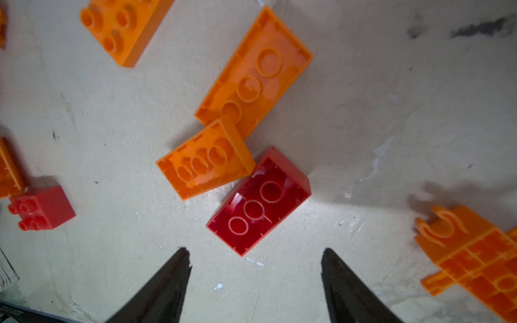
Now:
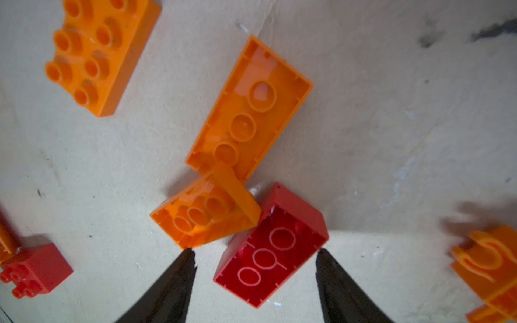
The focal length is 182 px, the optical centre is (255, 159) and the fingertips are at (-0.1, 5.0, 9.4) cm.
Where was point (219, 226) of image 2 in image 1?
[217, 177]
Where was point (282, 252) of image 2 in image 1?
[270, 205]
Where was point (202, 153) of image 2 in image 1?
[210, 110]
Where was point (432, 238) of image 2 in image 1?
[401, 213]
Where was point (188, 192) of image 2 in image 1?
[195, 140]
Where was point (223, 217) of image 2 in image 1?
[222, 167]
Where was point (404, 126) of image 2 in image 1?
[388, 107]
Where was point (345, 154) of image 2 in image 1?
[335, 127]
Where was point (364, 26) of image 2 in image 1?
[363, 13]
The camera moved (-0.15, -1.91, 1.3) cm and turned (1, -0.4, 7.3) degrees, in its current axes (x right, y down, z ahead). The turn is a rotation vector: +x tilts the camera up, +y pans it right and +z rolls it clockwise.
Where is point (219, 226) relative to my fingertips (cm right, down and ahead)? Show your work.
In image 1: (217, 177)
Lens distortion: small
Corrected for the turn = (217, 177) rotated by (-1, 0.4, -7.3) degrees = (221, 185)
Parallax in y = 185 − 226 = -41 px
Pixels from centre = 185 − 159 = 26 px
Depth = (focal length × move down − pixels from centre × move ahead) / parallax = (182 × (-1.91) − 26 × 1.3) / (-41) = (-347.62 − 33.8) / (-41) = -381.42 / (-41) = 9.3 cm
Right of the camera ≈ -1.8 cm
Down from the camera ≈ 3.2 cm
Offset = (right, down, depth) − fingertips = (-1.8, 3.2, 9.3) − (-0.1, 5.0, 9.4) = (-1.7, -1.8, -0.1) cm
Between the fingers? maybe
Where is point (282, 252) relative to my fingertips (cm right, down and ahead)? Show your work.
In image 1: (270, 205)
Lens distortion: small
Corrected for the turn = (270, 205) rotated by (-1, 0.4, -7.3) degrees = (277, 206)
Parallax in y = 206 − 252 = -46 px
Pixels from centre = 206 − 159 = 47 px
Depth = (focal length × move down − pixels from centre × move ahead) / parallax = (182 × (-1.91) − 47 × 1.3) / (-46) = (-347.62 − 61.1) / (-46) = -408.72 / (-46) = 8.9 cm
Right of the camera ≈ 1.3 cm
Down from the camera ≈ 4.3 cm
Offset = (right, down, depth) − fingertips = (1.3, 4.3, 8.9) − (-0.1, 5.0, 9.4) = (1.4, -0.7, -0.5) cm
Between the fingers? yes
